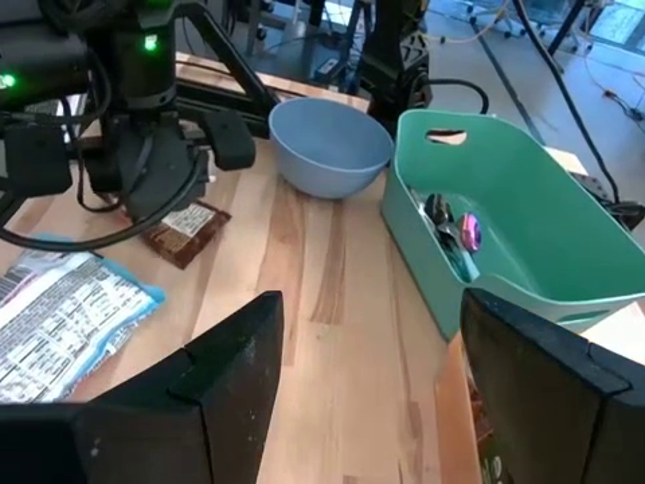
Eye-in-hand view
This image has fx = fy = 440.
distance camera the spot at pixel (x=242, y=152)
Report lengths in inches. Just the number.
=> 15.1
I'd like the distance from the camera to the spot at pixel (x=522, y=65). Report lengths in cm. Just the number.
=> 384.3
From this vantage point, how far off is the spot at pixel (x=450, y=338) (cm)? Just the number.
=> 41.7
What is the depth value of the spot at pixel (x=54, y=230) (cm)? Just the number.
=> 41.1
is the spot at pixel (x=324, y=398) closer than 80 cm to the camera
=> Yes.
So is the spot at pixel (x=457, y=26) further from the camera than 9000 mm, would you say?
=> No.
